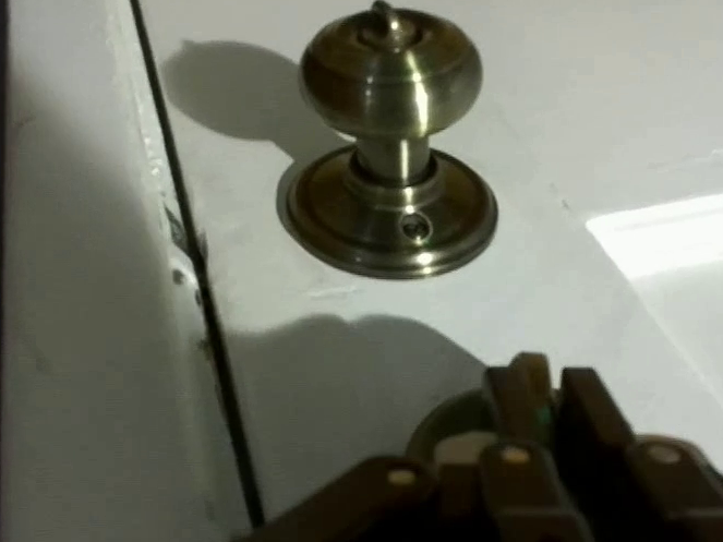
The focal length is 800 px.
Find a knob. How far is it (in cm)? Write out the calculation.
Position in the image: (392, 206)
Edges: (390, 5), (390, 277)
Size in pixels = 277 − 5 = 272 px
True size ≈ 7.7 cm
Depth = focal length × true size ÷ size in pixels = 800 × 7.7 ÷ 272 = 22.6 cm
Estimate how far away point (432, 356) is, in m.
0.223
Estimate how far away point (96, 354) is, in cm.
19.6
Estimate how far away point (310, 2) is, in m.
0.378
